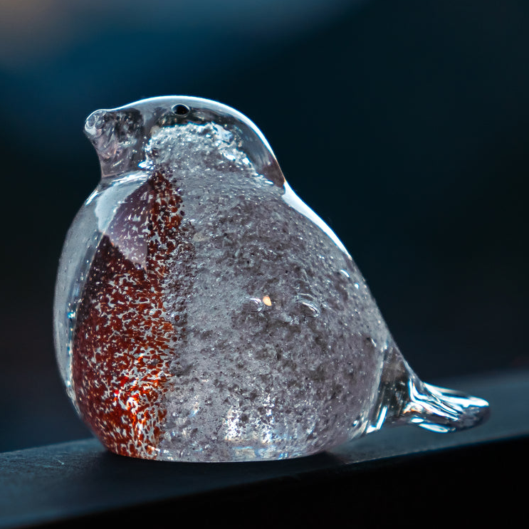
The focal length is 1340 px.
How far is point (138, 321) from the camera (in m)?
0.242
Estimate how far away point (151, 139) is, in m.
0.262
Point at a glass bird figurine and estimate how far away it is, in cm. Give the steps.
Position in the image: (220, 303)
Endpoints: (85, 124), (352, 438)
Apparent span = √((352 - 85)² + (438 - 124)²) = 412 px
Real span ≈ 7.6 cm
Distance from the camera = focal length × real span / apparent span = 1340 × 7.6 / 412 = 24.7 cm
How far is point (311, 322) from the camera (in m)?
0.245
